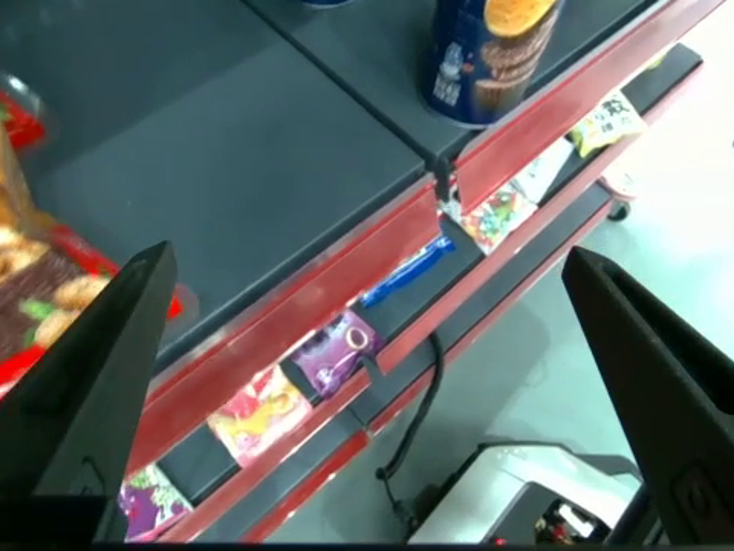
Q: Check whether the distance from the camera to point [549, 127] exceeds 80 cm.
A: No.
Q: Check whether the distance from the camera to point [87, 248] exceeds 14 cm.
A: Yes.
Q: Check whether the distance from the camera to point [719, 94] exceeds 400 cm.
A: No.
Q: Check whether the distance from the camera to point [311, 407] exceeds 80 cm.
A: No.
